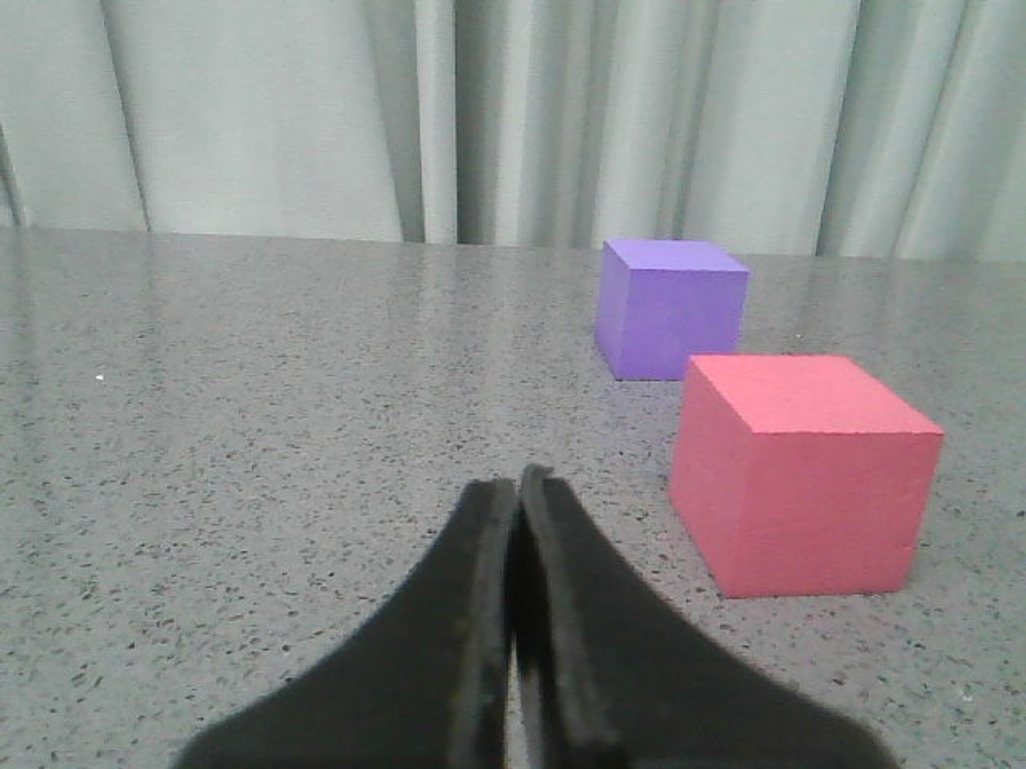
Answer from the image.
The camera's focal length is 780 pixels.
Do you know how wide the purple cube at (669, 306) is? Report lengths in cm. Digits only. 8.0
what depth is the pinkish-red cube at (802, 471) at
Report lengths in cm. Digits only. 23.5
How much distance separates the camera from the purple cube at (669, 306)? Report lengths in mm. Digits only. 390
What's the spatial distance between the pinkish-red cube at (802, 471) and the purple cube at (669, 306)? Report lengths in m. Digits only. 0.166
